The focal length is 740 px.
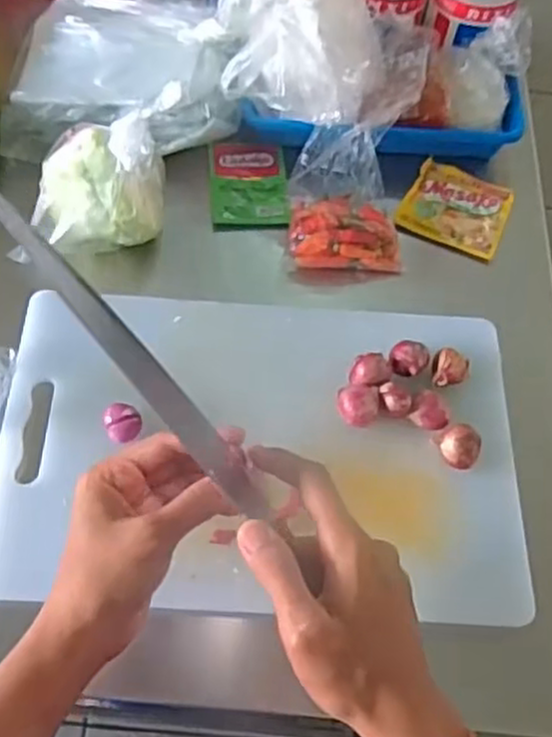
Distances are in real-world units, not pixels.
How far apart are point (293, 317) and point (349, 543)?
0.256m

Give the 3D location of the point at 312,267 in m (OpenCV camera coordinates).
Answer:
(0.029, -0.080, 0.595)

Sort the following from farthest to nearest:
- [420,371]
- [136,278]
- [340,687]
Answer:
[136,278] > [420,371] > [340,687]

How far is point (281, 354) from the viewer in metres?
0.535

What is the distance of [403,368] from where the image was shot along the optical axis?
0.526m

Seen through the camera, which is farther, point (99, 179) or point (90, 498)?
point (99, 179)

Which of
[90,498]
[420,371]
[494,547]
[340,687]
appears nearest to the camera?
[340,687]

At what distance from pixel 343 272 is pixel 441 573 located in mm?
249

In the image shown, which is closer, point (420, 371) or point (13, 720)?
point (13, 720)

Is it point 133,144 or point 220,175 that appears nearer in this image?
point 133,144

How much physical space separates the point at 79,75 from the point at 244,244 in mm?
195

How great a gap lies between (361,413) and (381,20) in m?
0.345

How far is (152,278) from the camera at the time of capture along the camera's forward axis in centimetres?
60.6

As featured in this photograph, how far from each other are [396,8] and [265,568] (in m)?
0.506

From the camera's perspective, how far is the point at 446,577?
47.8 centimetres

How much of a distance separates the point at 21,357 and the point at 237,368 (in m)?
0.154

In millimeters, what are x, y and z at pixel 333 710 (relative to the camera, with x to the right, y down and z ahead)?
(24, 145, 310)

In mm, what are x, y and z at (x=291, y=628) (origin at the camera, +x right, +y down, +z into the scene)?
(7, 109, 306)

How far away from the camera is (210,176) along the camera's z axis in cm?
64.7

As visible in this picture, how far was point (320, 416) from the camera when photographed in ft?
1.682

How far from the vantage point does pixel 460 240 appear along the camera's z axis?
2.058 ft

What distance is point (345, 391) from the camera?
510mm

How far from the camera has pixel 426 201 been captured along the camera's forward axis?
2.087 ft
